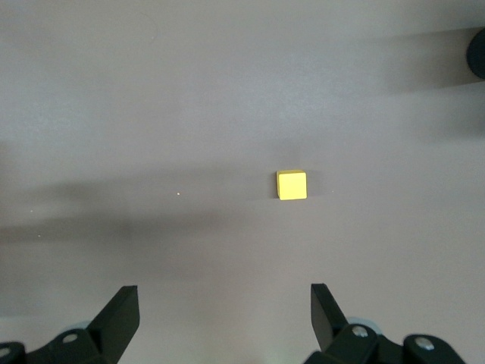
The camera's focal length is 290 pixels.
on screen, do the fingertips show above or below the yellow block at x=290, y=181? Below
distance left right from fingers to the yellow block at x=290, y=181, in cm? Right: 10 cm
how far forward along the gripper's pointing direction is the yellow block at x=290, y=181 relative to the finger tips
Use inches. 15 in
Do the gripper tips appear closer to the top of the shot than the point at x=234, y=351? Yes
